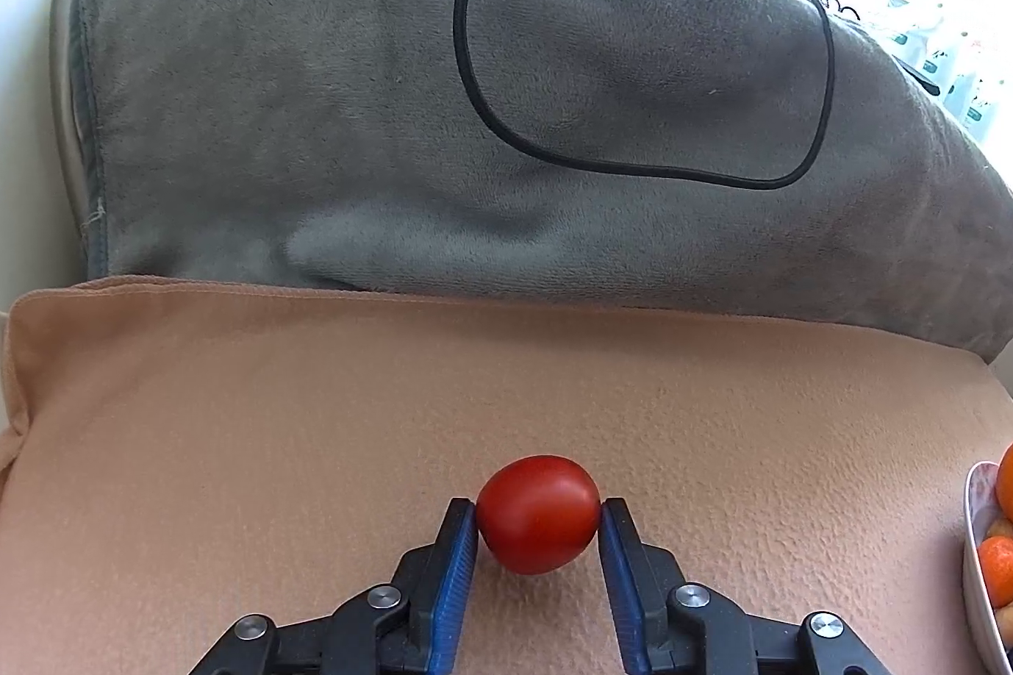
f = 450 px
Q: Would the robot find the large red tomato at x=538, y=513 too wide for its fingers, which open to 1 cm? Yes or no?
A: Yes
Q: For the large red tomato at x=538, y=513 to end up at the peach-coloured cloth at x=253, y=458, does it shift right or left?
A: Left
